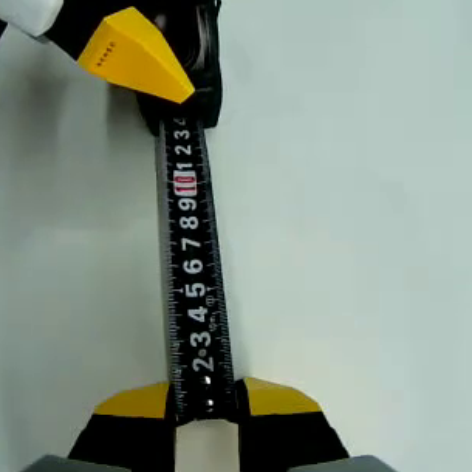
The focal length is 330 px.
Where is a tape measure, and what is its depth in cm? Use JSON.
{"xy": [200, 359], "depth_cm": 11.4}
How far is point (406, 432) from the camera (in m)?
0.109
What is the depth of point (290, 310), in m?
0.136
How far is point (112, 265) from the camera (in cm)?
14.8
